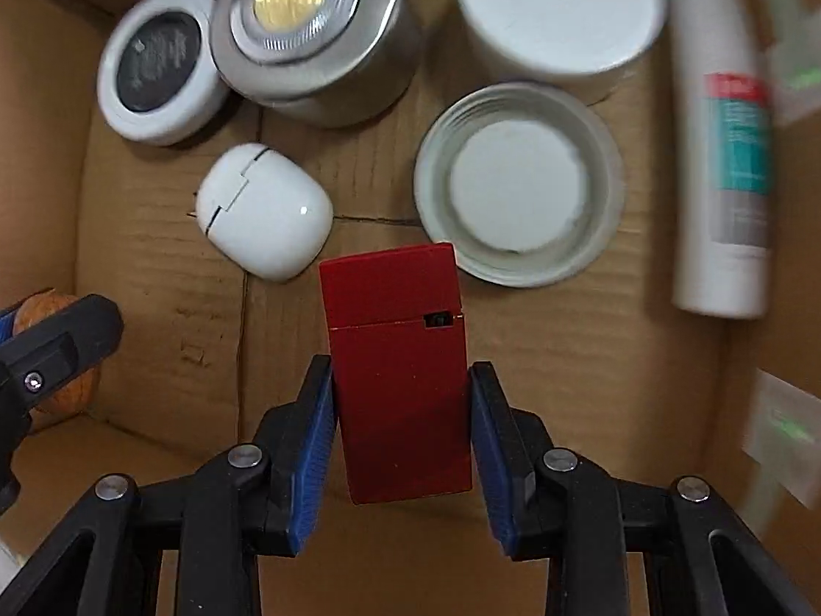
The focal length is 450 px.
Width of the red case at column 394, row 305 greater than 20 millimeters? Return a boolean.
True
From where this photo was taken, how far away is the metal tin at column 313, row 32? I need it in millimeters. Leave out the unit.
131
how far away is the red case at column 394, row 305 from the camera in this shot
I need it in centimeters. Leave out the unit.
12
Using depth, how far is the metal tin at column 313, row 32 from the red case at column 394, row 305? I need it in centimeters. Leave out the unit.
9
